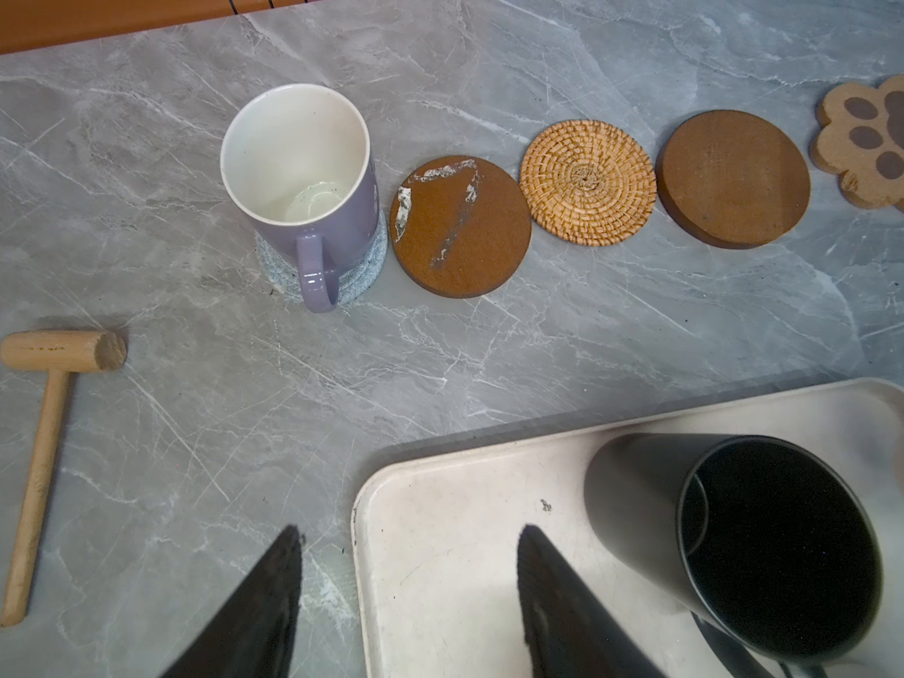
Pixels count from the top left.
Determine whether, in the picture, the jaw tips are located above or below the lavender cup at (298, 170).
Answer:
below
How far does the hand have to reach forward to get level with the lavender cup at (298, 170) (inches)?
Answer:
about 9 inches
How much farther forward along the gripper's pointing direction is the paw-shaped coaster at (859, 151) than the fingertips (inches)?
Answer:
about 10 inches
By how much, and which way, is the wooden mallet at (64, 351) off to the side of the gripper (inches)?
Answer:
left: 10 inches
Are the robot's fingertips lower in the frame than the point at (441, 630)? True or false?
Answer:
false
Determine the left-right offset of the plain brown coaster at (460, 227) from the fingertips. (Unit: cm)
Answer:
right: 4 centimeters
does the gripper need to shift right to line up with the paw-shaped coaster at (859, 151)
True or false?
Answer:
true
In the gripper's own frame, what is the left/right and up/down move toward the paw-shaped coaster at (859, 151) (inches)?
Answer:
right: 14 inches / up: 3 inches
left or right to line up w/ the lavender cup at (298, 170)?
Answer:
left
